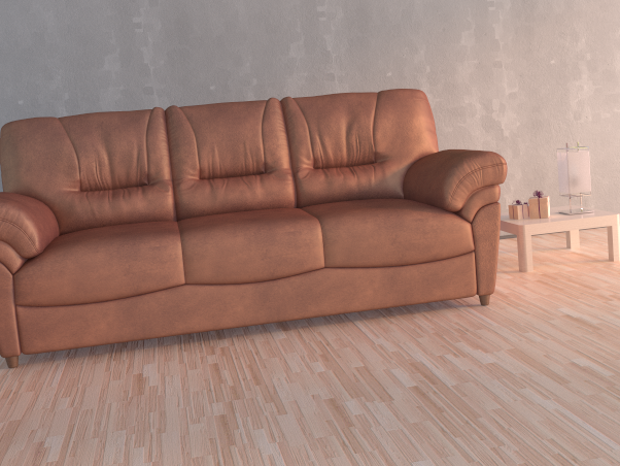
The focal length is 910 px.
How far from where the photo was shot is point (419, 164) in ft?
14.1

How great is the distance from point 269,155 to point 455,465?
93.1 inches

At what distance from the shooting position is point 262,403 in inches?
112

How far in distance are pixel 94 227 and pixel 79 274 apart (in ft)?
2.09

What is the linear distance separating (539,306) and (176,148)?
70.5 inches

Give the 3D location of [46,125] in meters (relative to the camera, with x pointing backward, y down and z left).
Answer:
(-4.24, -0.49, 1.20)

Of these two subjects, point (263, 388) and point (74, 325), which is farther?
point (74, 325)

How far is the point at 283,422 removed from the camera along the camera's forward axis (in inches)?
104

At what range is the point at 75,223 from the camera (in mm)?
4113

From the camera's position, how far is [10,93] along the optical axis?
16.7ft

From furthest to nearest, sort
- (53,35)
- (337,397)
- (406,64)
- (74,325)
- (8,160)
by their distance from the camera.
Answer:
(406,64) > (53,35) > (8,160) > (74,325) > (337,397)

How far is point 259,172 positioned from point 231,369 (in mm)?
1336

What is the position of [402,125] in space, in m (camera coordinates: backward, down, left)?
(-4.43, -0.53, -0.45)

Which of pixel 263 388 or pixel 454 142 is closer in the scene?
pixel 263 388

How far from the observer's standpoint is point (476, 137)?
219 inches

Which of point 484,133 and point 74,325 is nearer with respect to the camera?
point 74,325

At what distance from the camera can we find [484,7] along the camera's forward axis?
18.0ft

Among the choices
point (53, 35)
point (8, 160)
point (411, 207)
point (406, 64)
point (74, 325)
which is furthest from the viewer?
point (406, 64)

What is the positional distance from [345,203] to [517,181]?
1.90 m

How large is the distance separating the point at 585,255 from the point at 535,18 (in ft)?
5.27

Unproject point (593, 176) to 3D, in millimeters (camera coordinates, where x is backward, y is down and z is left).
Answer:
(-5723, -357, -1805)

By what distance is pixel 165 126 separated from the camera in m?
4.33

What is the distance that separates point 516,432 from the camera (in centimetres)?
237
